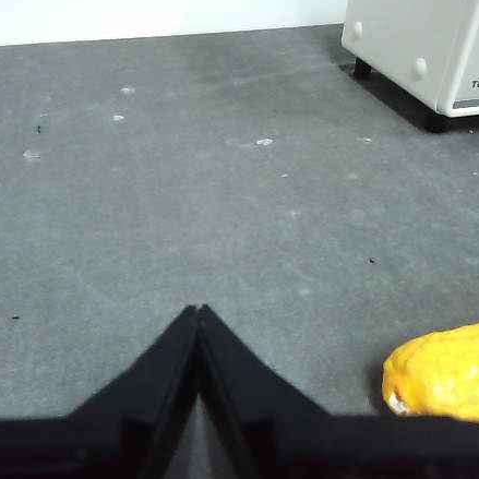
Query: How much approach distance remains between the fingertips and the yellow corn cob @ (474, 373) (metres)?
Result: 0.060 m
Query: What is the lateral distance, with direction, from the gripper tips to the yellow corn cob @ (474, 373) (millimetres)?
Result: right 110 mm
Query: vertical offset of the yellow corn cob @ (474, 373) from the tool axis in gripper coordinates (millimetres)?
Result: down 56 mm
